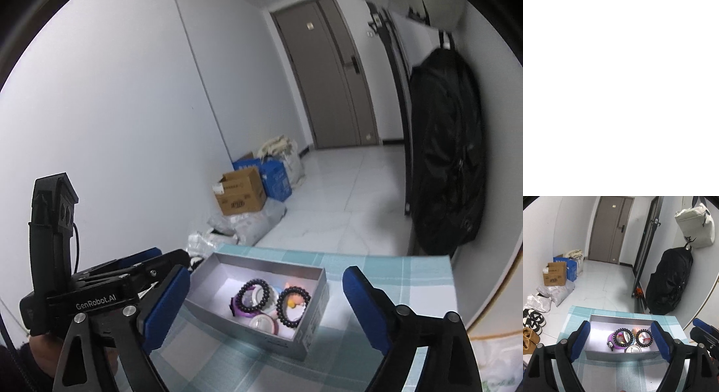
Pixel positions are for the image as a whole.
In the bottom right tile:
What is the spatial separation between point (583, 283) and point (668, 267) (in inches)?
44.52

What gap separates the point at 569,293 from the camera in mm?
973

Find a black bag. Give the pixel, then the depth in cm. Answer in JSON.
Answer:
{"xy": [670, 280], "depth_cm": 44.3}

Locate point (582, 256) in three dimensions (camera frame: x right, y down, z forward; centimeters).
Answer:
(-60.9, -60.9, 130.1)

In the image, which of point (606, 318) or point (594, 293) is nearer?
point (606, 318)

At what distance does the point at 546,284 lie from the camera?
0.781 metres

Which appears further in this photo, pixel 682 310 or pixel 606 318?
pixel 682 310

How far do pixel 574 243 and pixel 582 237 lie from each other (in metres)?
0.430

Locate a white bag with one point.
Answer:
(695, 226)

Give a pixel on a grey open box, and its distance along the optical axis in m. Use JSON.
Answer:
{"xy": [596, 352], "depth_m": 0.141}

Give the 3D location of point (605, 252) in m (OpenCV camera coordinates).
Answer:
(-0.405, -1.084, 2.227)

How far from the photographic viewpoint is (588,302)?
94.9 centimetres

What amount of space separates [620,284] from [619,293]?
26.7cm

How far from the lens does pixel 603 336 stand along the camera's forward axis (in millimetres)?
233

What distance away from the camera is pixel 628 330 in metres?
0.228

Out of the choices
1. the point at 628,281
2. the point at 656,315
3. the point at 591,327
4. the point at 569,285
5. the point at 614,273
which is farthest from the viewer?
the point at 614,273

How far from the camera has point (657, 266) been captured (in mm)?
575

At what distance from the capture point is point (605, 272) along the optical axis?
1.767 metres

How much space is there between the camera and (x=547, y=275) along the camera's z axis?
0.742 m

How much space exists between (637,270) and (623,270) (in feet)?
1.056

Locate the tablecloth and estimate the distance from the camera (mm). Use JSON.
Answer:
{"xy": [620, 374], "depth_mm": 153}
